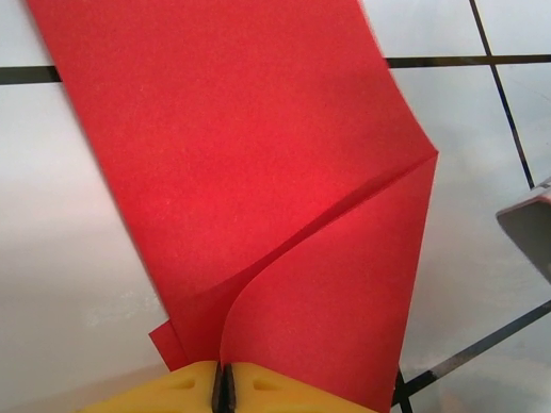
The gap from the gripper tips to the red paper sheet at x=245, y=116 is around 2.6 in.
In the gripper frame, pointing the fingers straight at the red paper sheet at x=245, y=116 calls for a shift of 0.2 in right and 1.9 in up.
